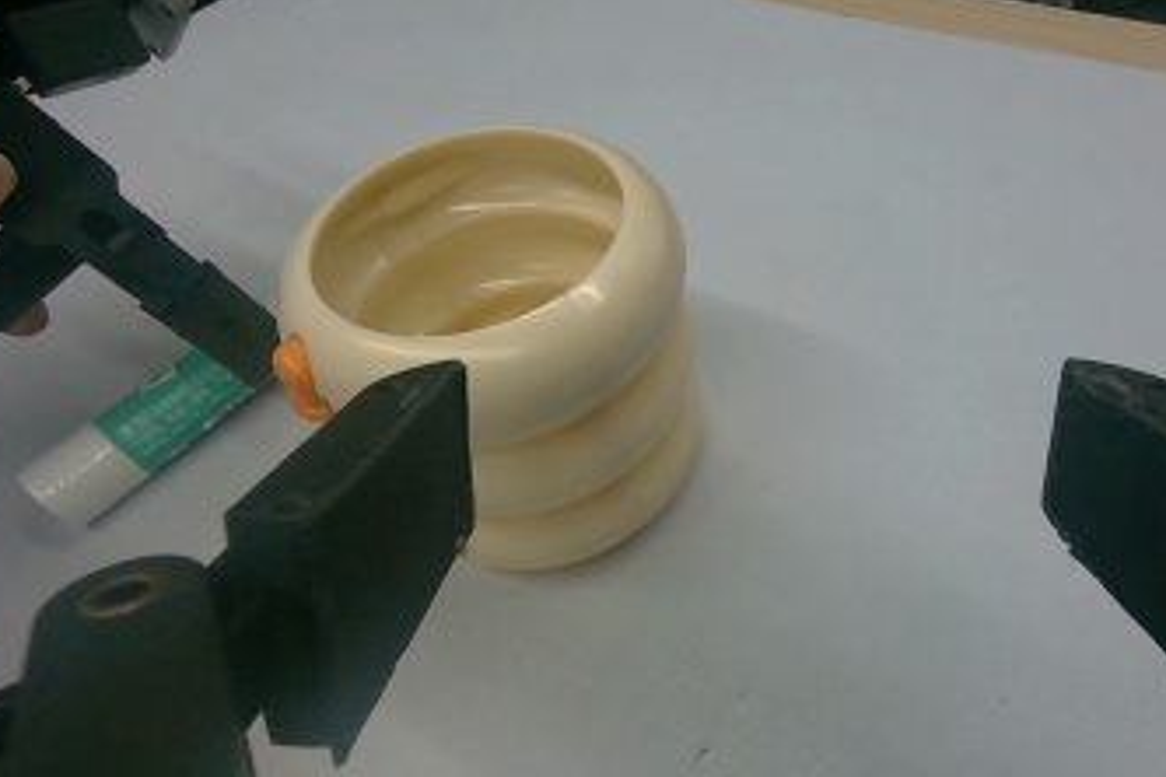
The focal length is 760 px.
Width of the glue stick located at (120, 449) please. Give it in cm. 2.4
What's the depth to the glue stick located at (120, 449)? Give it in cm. 24.9
